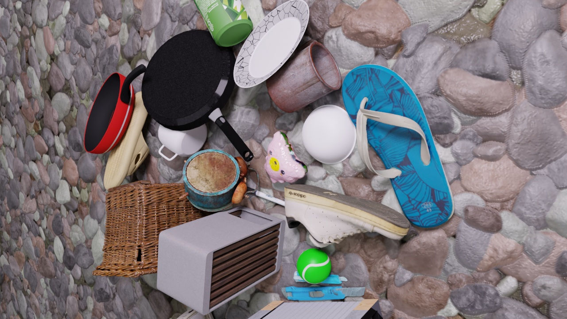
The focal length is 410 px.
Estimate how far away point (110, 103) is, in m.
0.929
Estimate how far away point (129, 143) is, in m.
0.977
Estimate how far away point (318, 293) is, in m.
0.793
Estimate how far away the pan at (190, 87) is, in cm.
83.2
